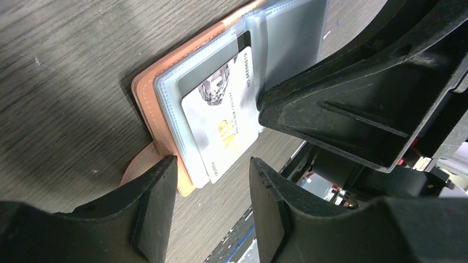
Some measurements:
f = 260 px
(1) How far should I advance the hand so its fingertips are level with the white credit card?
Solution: 2.2 cm
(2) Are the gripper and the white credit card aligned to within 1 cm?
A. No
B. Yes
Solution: A
